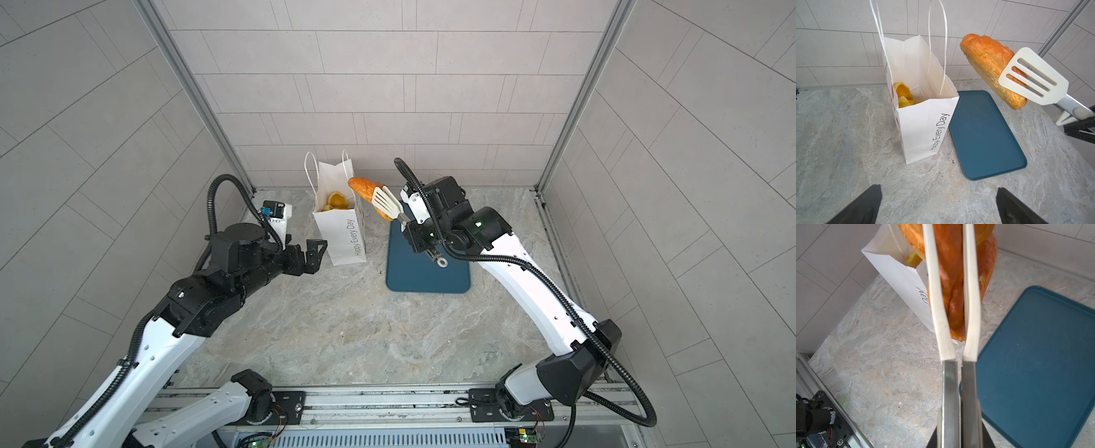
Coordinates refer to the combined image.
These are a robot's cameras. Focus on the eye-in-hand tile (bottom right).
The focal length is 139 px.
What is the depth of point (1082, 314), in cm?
37.0
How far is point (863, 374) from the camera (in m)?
0.465
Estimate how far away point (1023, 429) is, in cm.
32.9
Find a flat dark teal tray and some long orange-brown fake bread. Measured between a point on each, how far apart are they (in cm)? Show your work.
Flat dark teal tray: at (1055, 366), depth: about 34.9 cm
Long orange-brown fake bread: at (950, 280), depth: about 8.6 cm
Offset across the image: about 26.5 cm
Depth offset = 34.9 - 8.6 = 26.3 cm
Total distance = sqrt(offset across the image^2 + depth offset^2) = sqrt(26.5^2 + 26.3^2) = 37.3 cm
